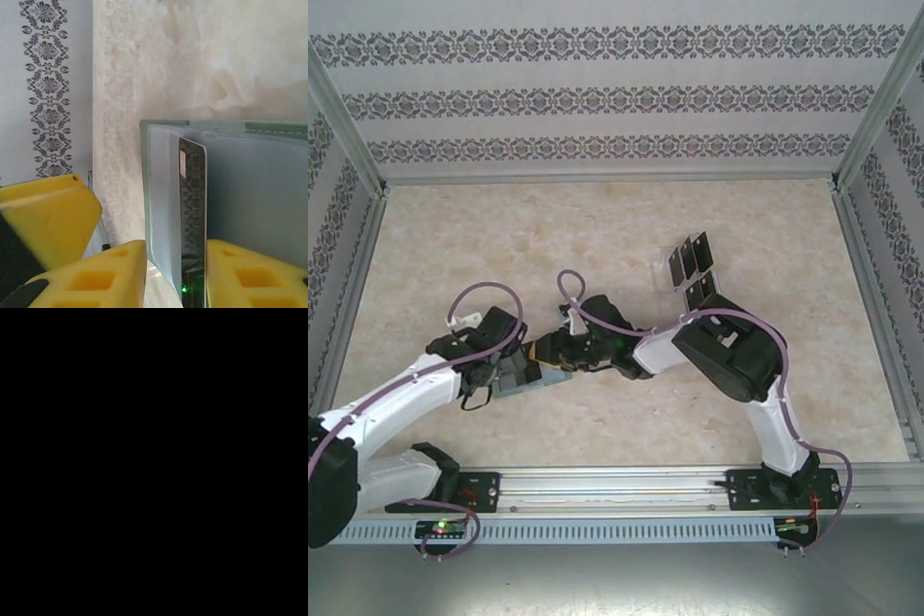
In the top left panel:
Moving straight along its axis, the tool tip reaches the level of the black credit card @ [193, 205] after 14 millimetres.
